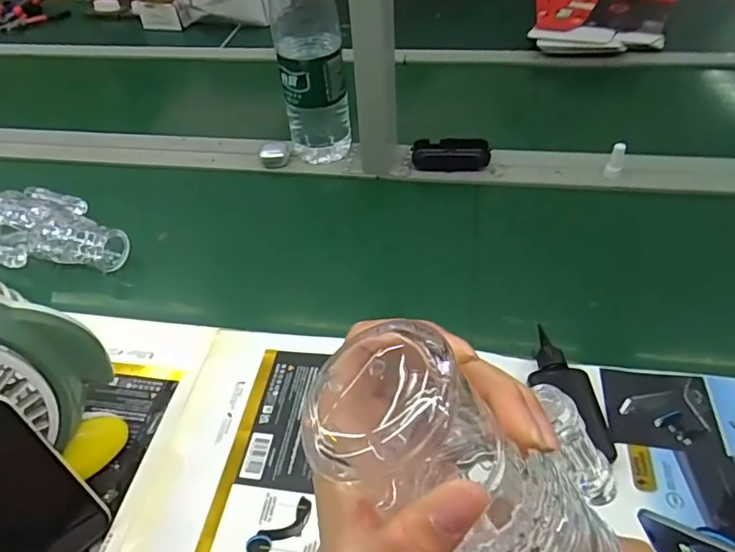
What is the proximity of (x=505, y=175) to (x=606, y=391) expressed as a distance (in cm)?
37.7

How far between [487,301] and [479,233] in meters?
0.09

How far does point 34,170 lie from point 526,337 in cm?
73.1

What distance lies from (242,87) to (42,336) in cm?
145.2

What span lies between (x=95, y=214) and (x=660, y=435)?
718 mm

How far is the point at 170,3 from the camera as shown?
47.45 inches

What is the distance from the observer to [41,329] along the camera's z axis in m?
0.40

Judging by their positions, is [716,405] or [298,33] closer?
[716,405]

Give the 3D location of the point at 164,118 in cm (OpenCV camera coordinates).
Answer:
(-71.6, -55.7, 189.5)

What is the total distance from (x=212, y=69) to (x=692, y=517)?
1.74 m

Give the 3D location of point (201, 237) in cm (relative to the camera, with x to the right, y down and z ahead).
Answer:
(-22.5, -5.2, 72.7)

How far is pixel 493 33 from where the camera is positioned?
3.508 feet

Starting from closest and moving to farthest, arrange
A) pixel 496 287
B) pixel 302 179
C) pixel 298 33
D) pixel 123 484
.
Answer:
pixel 123 484 → pixel 496 287 → pixel 298 33 → pixel 302 179

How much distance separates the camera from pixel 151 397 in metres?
0.53

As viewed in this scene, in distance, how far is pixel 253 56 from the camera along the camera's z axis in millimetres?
1155

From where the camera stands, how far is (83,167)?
2.680 feet

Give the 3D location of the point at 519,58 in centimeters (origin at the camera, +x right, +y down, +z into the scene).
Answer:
(30.6, -43.7, 108.1)

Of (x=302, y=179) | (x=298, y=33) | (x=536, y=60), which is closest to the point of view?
(x=298, y=33)

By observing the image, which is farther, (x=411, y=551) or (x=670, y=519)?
(x=670, y=519)

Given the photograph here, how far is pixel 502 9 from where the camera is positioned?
119.0 centimetres

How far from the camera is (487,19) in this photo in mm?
1140

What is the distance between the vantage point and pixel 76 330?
1.407ft

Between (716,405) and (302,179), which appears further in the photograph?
(302,179)
